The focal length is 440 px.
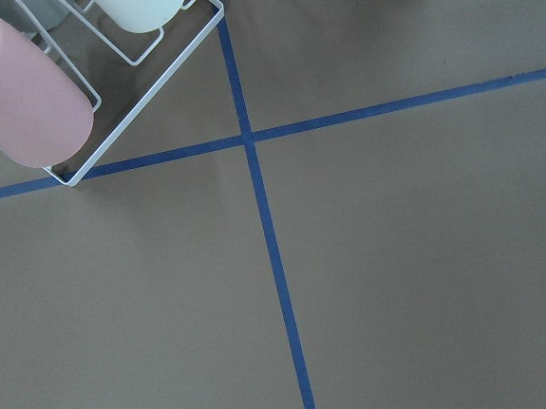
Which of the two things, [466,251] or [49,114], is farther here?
[466,251]

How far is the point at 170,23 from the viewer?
16.81 inches

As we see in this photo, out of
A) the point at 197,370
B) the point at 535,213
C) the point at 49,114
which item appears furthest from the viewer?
the point at 535,213

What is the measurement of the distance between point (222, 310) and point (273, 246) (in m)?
0.075

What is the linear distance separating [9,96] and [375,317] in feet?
1.115

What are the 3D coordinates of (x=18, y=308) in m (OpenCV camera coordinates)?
(-0.231, 0.095, 0.395)

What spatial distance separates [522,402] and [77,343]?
40.7 cm

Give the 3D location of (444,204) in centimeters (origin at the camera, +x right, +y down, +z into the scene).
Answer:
(16.2, 0.0, 42.1)

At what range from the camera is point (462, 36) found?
438mm

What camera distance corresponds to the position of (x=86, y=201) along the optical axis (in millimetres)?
407

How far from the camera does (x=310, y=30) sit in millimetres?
433

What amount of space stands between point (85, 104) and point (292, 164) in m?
0.186

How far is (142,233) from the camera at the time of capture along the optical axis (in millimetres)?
407

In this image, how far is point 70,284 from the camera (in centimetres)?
39.9

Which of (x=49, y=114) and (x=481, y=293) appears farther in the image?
(x=481, y=293)

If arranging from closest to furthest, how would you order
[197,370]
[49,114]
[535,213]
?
[49,114] → [197,370] → [535,213]

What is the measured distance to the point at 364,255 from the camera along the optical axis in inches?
16.26

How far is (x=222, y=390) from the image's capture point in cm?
39.6

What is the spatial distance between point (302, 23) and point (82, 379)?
392 millimetres

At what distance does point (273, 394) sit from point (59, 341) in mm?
199

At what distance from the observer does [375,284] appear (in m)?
0.411

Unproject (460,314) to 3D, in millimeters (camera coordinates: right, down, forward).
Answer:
(172, 102, 411)
